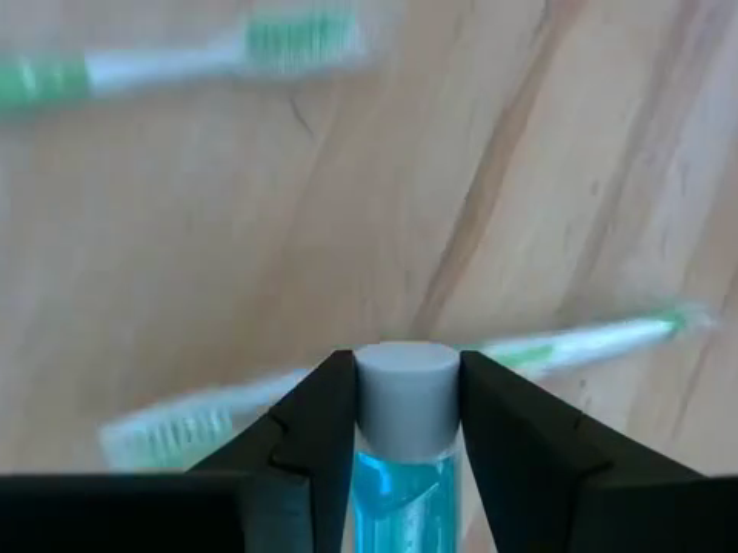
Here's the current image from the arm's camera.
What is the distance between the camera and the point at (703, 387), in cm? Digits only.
19.5
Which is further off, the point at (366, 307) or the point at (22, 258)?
point at (366, 307)
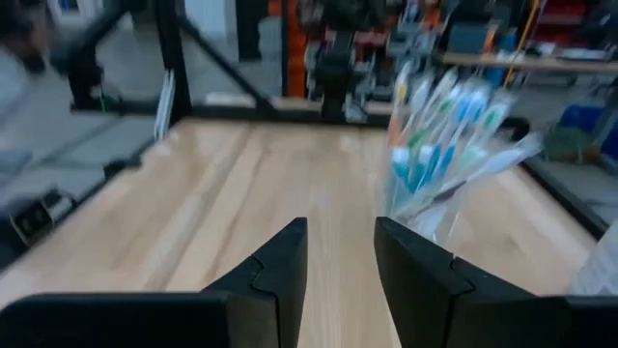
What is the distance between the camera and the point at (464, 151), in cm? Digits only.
33.5
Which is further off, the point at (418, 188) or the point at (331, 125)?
point at (331, 125)
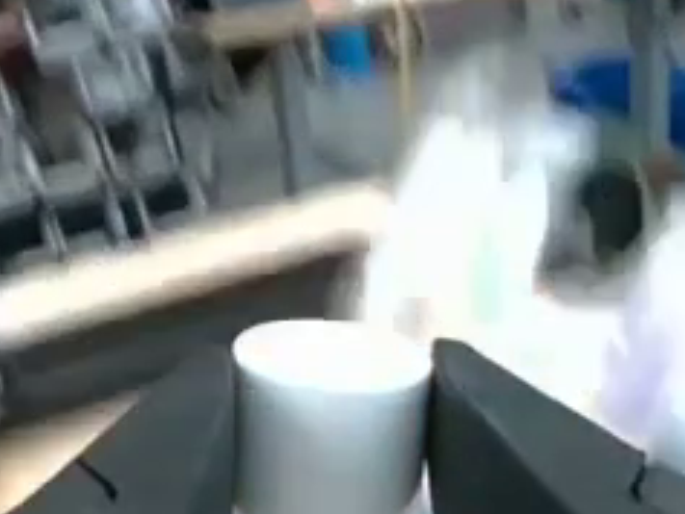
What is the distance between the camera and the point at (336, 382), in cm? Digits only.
9.3
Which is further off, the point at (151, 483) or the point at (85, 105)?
point at (85, 105)
